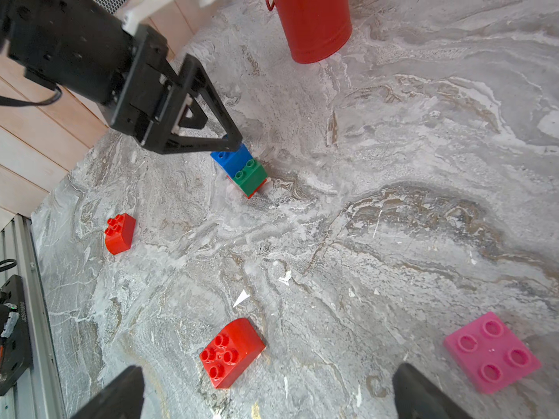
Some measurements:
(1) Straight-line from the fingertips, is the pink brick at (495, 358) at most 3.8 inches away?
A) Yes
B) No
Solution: B
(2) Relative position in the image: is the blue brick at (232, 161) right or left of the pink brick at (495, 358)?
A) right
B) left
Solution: B
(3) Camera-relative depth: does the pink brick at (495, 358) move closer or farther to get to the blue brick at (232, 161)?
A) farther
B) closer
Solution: A
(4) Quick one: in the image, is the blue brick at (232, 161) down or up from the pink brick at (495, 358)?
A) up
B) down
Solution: A
